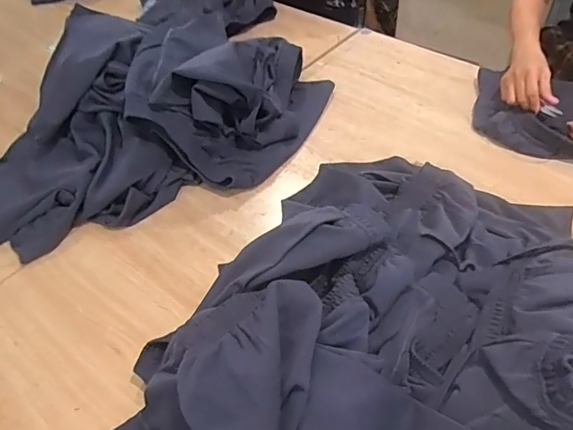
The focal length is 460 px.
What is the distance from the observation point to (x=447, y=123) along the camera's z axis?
0.916 meters

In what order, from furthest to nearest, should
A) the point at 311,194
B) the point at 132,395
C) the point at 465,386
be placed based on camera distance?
the point at 311,194 → the point at 132,395 → the point at 465,386

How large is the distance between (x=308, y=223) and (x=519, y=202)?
42.6 centimetres

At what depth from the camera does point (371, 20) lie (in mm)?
2326

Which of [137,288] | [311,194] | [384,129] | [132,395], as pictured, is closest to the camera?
[132,395]

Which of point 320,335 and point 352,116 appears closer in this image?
point 320,335

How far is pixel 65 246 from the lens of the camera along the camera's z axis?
2.510 ft

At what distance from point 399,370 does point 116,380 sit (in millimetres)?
372

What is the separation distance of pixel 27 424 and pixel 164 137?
1.541ft

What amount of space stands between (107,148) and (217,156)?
185mm

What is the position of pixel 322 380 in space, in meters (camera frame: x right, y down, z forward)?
(0.035, 0.159, 0.427)

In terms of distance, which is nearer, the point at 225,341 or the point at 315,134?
the point at 225,341

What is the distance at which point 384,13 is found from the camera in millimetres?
2619

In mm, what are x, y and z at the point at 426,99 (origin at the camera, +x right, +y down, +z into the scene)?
(295, -239, 976)

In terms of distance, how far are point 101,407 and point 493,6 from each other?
6.480ft

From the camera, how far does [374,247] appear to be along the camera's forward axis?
542 millimetres

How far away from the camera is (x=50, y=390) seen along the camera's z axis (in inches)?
23.64

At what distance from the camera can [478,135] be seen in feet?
2.900

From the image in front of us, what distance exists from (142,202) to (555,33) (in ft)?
3.136

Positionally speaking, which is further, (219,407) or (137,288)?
(137,288)

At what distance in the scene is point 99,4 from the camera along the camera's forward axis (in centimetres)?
142.9

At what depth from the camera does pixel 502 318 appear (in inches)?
18.40

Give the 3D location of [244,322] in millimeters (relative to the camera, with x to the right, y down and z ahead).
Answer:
(-41, 108, 453)
